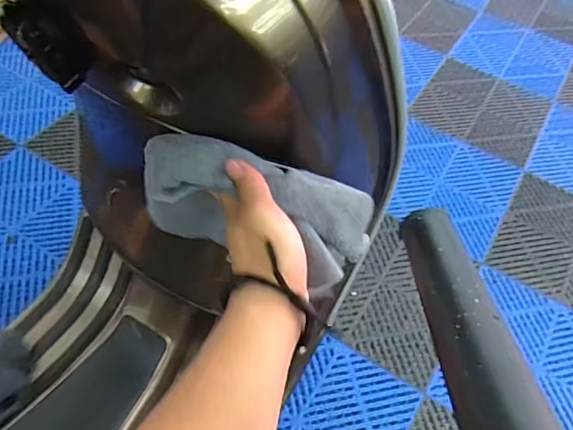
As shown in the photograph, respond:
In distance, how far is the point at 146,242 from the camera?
704 millimetres

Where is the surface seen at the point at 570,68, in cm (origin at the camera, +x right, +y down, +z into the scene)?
(95.4, -49.2, 170.4)

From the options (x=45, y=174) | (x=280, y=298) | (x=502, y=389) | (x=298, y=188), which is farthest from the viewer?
(x=45, y=174)

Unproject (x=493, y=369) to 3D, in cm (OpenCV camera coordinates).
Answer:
(9.2, 6.9, 22.6)

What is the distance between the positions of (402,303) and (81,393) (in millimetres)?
752

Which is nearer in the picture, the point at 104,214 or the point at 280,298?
the point at 280,298

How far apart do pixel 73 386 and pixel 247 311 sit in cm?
47.5

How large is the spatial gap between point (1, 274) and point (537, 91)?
1.635m

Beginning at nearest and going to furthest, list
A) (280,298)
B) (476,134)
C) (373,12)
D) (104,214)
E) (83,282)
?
(373,12), (280,298), (104,214), (83,282), (476,134)

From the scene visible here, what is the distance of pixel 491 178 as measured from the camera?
143.1 centimetres

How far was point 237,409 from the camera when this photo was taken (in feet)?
0.861

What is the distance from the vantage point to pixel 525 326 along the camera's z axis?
1176 mm

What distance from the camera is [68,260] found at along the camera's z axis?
2.620 ft

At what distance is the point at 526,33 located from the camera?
1.806 metres

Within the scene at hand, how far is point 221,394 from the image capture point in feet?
0.858

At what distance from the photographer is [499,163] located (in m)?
1.469

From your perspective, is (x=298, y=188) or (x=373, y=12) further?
(x=298, y=188)

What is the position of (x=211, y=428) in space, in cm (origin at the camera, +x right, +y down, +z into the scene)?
(-3.7, 10.5, 24.9)

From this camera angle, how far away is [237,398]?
0.266 metres

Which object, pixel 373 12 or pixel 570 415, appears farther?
pixel 570 415

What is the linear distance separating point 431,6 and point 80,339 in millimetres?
1719

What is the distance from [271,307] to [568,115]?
1602mm

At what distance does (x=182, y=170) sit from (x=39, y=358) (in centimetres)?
52.1
